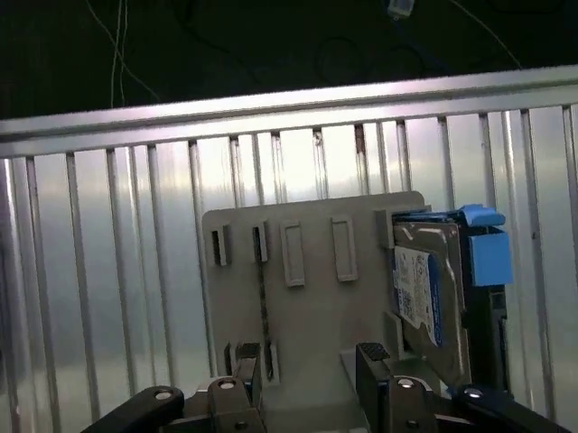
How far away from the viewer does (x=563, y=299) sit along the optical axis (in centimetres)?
33.8

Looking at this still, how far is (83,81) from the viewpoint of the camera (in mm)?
1155

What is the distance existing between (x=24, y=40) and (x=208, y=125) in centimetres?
123.3

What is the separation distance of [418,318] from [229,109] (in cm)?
24.5

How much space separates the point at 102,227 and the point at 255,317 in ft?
0.558

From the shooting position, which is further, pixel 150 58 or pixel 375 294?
pixel 150 58

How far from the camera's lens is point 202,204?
342mm

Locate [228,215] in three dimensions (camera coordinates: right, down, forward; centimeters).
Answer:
(-5.5, -0.5, 33.4)

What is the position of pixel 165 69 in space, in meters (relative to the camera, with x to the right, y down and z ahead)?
(-0.392, -0.491, 1.153)

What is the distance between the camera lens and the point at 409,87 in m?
0.338

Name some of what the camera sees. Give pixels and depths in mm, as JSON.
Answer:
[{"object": "disk", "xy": [433, 290], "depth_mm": 224}, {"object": "slatted aluminium table", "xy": [90, 270], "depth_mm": 342}]

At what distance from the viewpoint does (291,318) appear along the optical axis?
1.093 feet

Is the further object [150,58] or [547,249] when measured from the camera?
[150,58]

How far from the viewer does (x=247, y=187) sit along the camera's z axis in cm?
34.2

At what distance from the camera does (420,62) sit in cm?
114.5

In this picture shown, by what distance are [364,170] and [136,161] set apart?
0.219 metres

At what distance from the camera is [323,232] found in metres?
0.331

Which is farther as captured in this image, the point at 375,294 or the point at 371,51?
the point at 371,51
